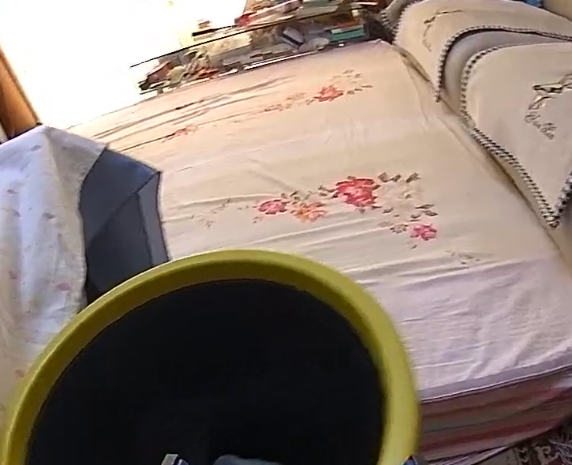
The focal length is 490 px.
Input: I'm trying to tell which is farther from the camera, point <378, 192> or point <62, 73>.
Output: Point <62, 73> is deeper.
Input: How far does point <492, 275> lie from the point of view of this shot, in metres?
Output: It's 0.872 m away.
Input: Taking depth into account, what's the distance between point <155, 58> and point <62, 73>, in metres?
Output: 0.618 m or so.
Input: What's the spatial distance between point <15, 332> and point <492, 275>, in metres?
Output: Around 0.818 m, point to point.
